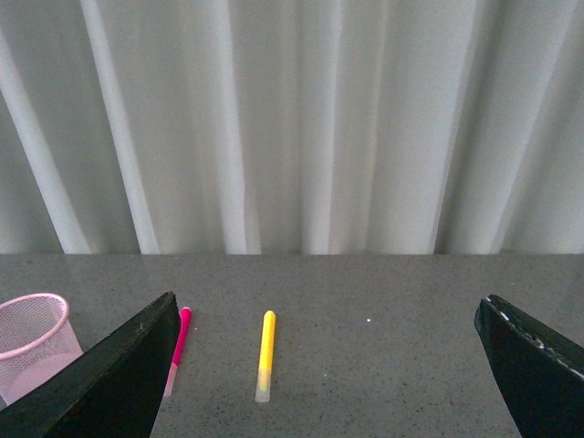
Is the cup at 39,344 leftward or rightward of the gripper?
=> Left
How far past the fingertips, in the pointing direction, is the cup at 39,344, in m?
=> 0.158 meters
